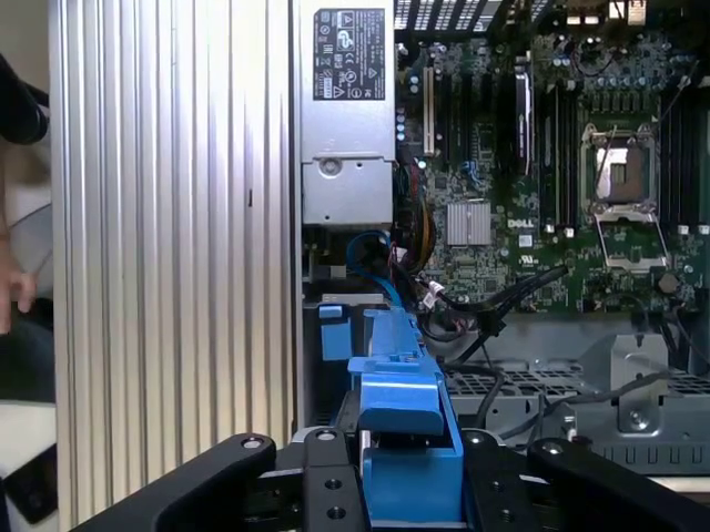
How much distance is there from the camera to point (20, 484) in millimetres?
602

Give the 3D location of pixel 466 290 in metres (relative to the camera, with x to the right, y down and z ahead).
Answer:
(0.114, 0.021, 0.451)

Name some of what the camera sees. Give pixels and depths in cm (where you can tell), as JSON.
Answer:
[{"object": "blue carrier", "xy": [402, 411], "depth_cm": 10.8}, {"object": "blue cable", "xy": [391, 290]}]

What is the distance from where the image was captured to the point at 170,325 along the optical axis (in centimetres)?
47.4

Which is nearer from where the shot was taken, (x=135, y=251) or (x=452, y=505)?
(x=452, y=505)

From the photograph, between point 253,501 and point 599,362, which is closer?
point 253,501

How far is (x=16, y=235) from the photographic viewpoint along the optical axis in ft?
1.964

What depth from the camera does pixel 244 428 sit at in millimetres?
476

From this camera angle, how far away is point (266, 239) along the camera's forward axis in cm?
47.6

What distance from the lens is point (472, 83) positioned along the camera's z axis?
440mm

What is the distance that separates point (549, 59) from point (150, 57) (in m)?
0.418

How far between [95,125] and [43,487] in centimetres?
50.1

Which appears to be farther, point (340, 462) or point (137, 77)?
point (137, 77)

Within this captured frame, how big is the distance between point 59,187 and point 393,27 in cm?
39.6

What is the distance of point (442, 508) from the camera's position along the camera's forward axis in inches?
4.00

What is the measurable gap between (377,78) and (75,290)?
0.398m

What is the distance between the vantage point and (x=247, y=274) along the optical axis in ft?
1.564

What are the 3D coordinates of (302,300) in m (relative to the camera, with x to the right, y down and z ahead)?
(-0.037, 0.021, 0.307)
